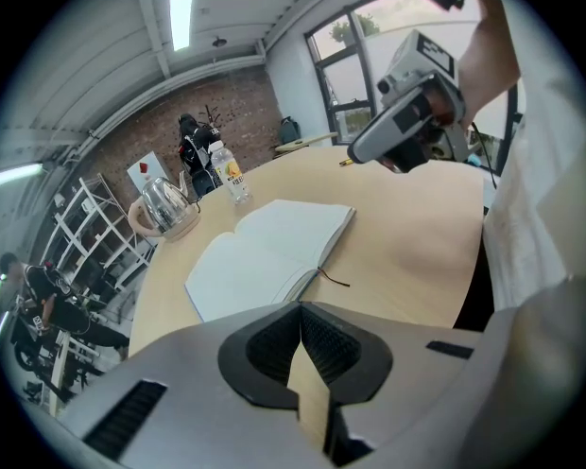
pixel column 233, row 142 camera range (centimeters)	244.3
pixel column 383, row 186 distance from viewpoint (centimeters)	28.1
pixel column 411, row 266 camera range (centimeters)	14.1
